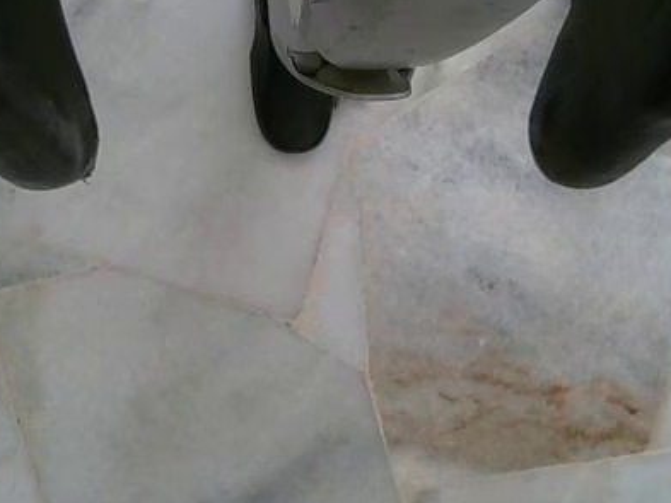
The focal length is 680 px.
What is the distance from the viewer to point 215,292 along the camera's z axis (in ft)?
1.999

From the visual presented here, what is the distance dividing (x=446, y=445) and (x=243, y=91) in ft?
1.238

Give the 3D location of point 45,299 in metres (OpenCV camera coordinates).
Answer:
(-0.258, 0.042, 0.592)

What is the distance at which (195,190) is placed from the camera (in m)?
0.600

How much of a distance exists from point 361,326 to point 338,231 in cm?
9.0

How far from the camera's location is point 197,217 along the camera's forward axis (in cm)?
60.2

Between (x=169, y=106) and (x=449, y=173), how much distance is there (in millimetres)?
260

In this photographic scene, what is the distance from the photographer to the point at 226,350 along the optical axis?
0.614 meters

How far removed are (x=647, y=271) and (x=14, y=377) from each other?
59.2cm

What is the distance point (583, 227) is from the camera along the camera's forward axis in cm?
64.6

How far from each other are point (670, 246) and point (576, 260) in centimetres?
9.3

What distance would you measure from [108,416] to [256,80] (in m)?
0.328

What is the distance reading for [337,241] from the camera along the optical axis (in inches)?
24.36

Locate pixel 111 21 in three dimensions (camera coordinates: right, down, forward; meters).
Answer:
(-0.197, -0.203, 0.577)

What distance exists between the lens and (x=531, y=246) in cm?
64.1

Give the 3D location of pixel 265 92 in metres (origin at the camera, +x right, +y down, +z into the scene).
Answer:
(-0.061, -0.138, 0.579)

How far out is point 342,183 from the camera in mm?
615

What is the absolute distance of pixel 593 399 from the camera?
66.2 cm
